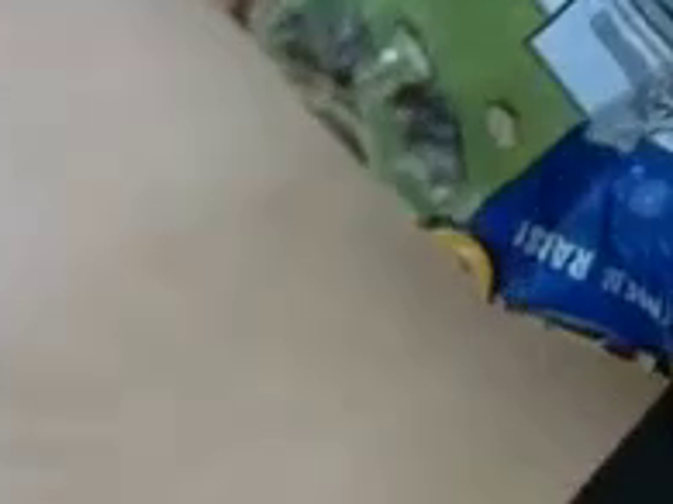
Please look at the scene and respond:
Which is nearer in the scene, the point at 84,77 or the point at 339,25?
the point at 339,25

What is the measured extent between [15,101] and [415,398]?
0.05 meters

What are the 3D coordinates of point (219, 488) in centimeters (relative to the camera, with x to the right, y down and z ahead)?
(-1.1, 2.3, 11.8)

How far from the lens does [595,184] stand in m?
0.08

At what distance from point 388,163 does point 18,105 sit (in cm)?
4.3

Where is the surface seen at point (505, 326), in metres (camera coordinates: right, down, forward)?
(0.017, 0.007, 0.109)

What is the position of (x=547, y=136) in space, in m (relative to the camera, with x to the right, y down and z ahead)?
(0.016, -0.009, 0.084)

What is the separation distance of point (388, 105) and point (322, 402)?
3.8cm

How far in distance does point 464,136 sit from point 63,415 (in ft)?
0.18

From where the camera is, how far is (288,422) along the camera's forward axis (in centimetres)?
11.6

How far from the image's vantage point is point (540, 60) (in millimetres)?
84

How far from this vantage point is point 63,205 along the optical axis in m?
0.12

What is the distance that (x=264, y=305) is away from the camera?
11.4cm

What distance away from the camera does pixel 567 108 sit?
84 mm

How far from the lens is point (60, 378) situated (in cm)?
11.9

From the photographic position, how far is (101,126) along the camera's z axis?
0.11 meters

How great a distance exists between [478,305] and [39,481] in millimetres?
47

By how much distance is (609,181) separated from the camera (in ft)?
0.28

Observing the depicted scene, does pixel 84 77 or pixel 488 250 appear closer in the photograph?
pixel 488 250
